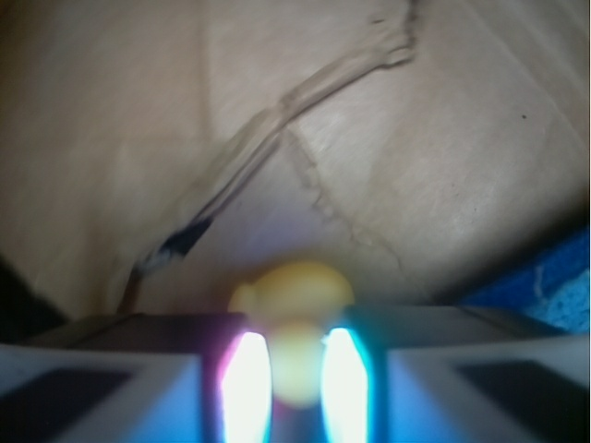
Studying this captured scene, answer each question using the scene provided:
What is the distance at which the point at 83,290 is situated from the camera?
0.082 m

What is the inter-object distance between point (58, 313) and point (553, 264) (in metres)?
0.139

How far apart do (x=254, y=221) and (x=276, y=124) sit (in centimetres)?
2.6

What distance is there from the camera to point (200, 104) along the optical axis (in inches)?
3.03

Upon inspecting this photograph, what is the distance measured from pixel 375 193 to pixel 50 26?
0.100 metres

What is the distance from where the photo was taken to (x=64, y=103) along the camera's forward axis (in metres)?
0.077

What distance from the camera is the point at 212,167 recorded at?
0.079 metres

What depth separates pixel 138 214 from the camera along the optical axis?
80mm

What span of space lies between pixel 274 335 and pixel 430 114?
2.87 inches

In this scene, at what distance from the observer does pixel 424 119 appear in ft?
0.255

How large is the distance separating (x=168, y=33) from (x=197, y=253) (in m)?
0.058

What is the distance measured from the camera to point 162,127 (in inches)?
3.07

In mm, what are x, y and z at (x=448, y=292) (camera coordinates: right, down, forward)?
(47, 19, 84)

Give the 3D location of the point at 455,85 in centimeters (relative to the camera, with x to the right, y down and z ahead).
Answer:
(4.5, -3.7, 7.6)

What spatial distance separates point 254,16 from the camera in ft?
0.243

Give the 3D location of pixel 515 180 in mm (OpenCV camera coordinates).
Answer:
(64, -12, 79)

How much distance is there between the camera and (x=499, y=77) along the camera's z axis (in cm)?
7.5
